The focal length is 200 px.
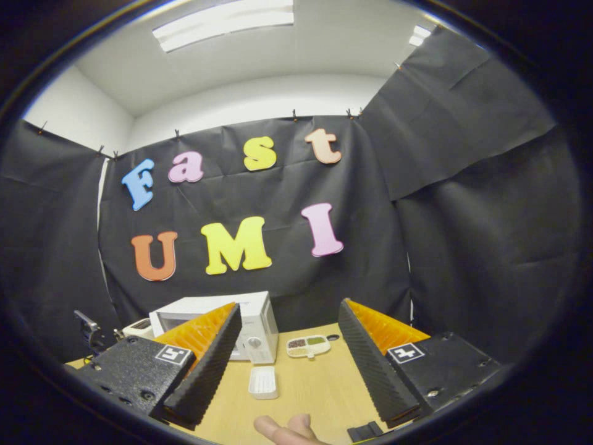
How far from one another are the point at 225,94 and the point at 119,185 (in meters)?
1.31

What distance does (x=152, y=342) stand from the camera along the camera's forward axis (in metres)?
0.06

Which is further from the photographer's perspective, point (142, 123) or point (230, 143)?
point (142, 123)

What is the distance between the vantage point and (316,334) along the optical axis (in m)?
0.76

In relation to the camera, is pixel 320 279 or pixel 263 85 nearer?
pixel 320 279

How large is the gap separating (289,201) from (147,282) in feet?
3.14

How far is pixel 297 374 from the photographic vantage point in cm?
42.9

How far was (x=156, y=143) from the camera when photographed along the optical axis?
0.96 metres

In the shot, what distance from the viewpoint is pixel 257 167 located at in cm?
106.7

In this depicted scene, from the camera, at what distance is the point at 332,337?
2.209 feet

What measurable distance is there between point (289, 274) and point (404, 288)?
668mm

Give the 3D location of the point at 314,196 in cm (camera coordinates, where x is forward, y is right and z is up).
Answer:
(105.3, 9.6, 16.0)

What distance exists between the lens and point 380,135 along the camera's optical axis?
1.01 meters

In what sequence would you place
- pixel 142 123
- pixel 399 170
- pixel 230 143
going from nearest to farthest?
pixel 399 170 → pixel 230 143 → pixel 142 123

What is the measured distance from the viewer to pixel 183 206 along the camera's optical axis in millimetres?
975

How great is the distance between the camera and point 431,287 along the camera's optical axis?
76.1cm

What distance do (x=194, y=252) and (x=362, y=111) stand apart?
147.8 centimetres

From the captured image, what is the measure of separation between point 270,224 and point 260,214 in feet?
0.26

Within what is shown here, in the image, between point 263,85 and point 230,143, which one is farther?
point 263,85

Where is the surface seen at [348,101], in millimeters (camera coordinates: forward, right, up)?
(1422, 487, 1238)

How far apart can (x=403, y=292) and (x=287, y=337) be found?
686 millimetres

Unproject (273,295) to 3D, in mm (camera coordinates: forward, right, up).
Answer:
(923, -112, -416)

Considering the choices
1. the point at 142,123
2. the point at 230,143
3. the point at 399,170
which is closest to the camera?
the point at 399,170
